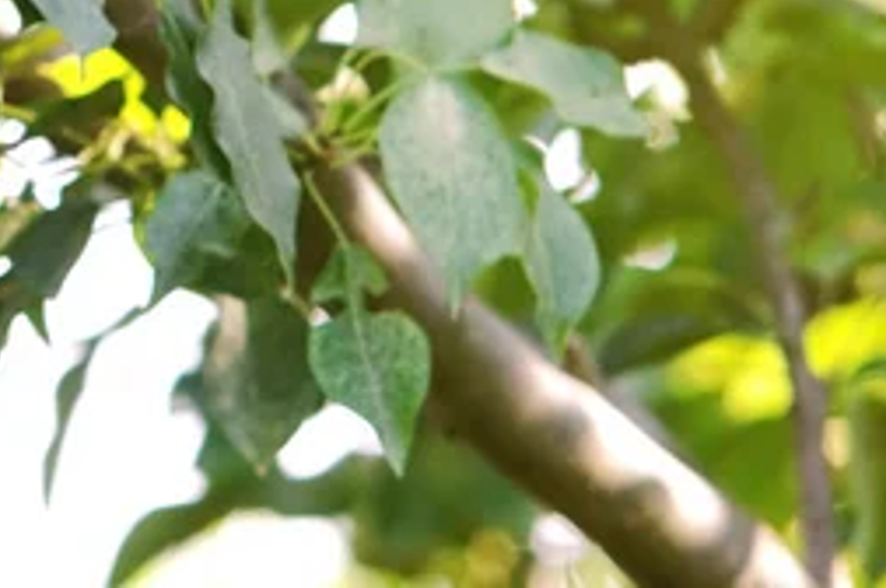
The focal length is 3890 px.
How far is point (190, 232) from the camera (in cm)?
86.6
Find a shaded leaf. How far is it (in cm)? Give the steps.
Position in the image: (253, 131)
Opposite edges: (215, 1), (292, 267)
Span in pixels = √((292 - 215)² + (267 - 1)²) = 277 px
True span ≈ 6.0 cm
Distance from the camera = focal length · true span / span in pixels = 3890 · 6.0 / 277 = 84.3 cm
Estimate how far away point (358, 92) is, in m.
0.95
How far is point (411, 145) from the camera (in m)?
0.86
